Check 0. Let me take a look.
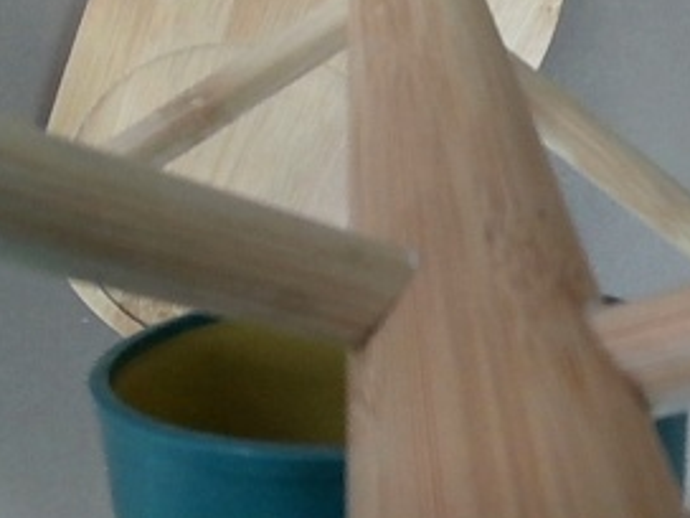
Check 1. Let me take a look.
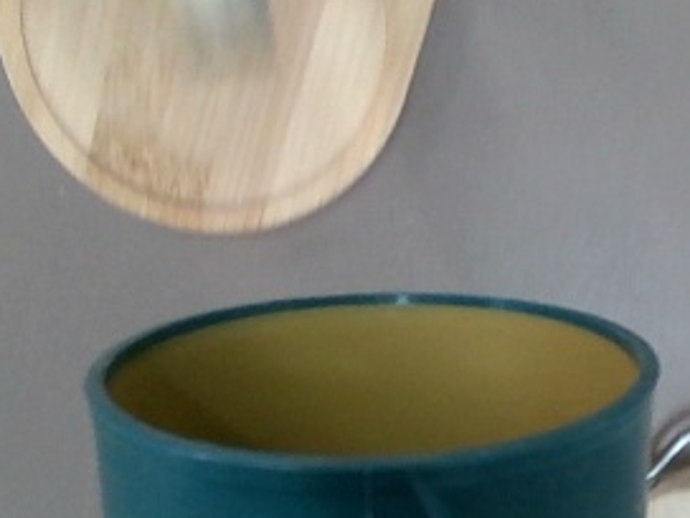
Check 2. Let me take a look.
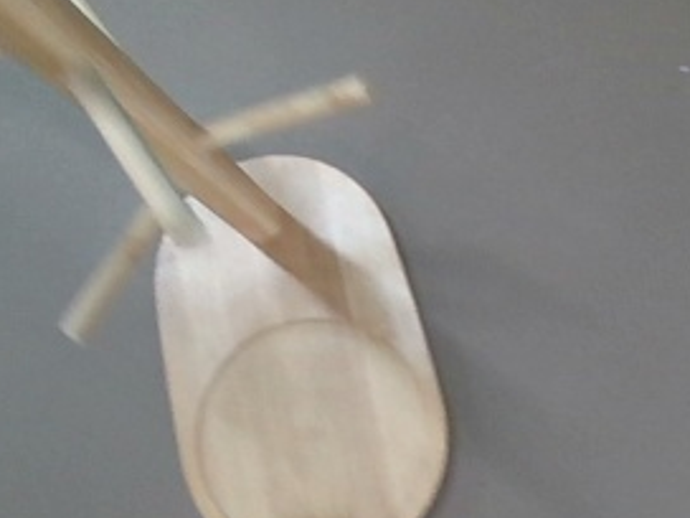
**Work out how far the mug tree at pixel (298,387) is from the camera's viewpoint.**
50.6 cm

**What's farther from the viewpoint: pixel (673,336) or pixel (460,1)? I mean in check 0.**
pixel (460,1)

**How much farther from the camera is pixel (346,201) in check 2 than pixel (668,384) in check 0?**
44.8 cm

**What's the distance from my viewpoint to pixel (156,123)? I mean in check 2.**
36.8 cm

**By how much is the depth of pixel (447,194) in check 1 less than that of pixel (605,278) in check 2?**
13.5 cm

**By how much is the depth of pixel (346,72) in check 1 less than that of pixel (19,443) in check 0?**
6.8 cm

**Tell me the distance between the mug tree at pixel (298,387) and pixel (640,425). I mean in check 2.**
17.4 cm

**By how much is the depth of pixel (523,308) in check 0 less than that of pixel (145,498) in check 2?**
44.3 cm

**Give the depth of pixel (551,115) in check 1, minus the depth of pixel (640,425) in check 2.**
-12.7 cm

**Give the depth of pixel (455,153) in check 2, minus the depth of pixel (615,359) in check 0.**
45.2 cm

